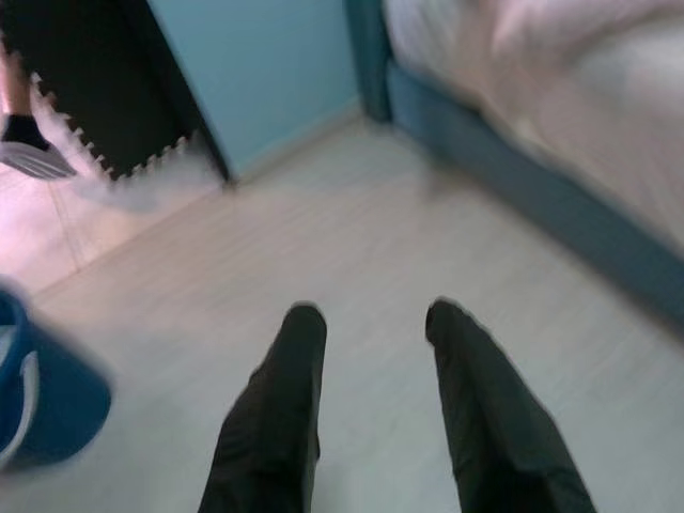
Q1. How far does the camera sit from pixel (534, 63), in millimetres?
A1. Around 683mm.

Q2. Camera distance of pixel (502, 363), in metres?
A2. Around 0.077m.

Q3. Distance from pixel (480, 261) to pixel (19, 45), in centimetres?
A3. Around 107.3cm.

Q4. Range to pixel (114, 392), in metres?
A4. Around 0.912m.

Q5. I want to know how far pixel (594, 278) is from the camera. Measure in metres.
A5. Around 0.887m.

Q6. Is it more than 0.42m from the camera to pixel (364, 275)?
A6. Yes.

